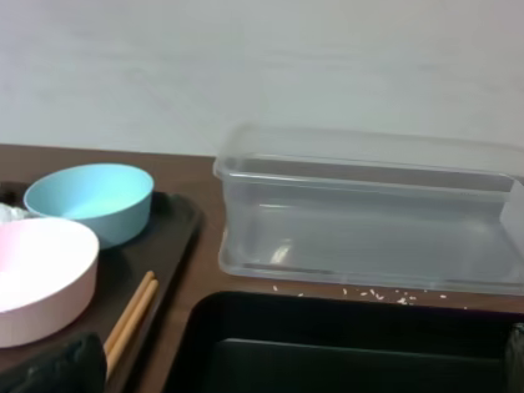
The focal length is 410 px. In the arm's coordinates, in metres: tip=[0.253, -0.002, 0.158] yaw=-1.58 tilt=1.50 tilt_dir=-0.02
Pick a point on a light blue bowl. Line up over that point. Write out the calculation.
Light blue bowl: at (95, 194)
Where the gripper would land: below the image
Error right in the image ~ -0.220 m
Error up in the image ~ 0.339 m
Image right, in the arm's axes = (cos(yaw), sin(yaw)) = (cos(-1.58), sin(-1.58)) = (-0.009, -1.000)
Image up, in the arm's axes = (-sin(yaw), cos(yaw)) = (1.000, -0.009)
Move = error right * image right + error up * image up = -0.220 * (-0.009, -1.000) + 0.339 * (1.000, -0.009) = (0.341, 0.217) m
New position = tip + move = (0.253, -0.002) + (0.341, 0.217) = (0.594, 0.215) m
Distance to move = sqrt(0.341**2 + 0.217**2) = 0.404 m
Already lined up (within 0.02 m)? 0.404 >= 0.02, so no
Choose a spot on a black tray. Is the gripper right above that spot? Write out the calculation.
Black tray: at (301, 368)
Where the gripper would land: below the image
Error right in the image ~ 0.010 m
Error up in the image ~ 0.137 m
Image right, in the arm's axes = (cos(yaw), sin(yaw)) = (cos(-1.58), sin(-1.58)) = (-0.009, -1.000)
Image up, in the arm's axes = (-sin(yaw), cos(yaw)) = (1.000, -0.009)
Move = error right * image right + error up * image up = 0.010 * (-0.009, -1.000) + 0.137 * (1.000, -0.009) = (0.137, -0.011) m
New position = tip + move = (0.253, -0.002) + (0.137, -0.011) = (0.390, -0.013) m
Distance to move = sqrt(0.137**2 + (-0.011)**2) = 0.137 m
Lined up (within 0.02 m)? 0.137 >= 0.02, so no
